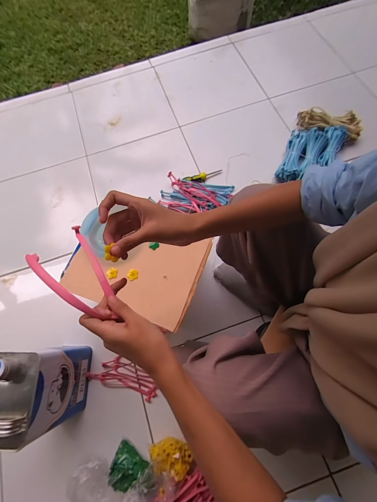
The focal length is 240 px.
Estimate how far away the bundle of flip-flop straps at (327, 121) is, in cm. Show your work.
Edges: (297, 114), (362, 128)
Physical size ≈ 24.7 cm
Apparent size = √((362 − 297)² + (128 − 114)²) = 66 px
Depth = focal length × physical size ÷ apparent size = 240 × 24.7 ÷ 66 = 89.8 cm
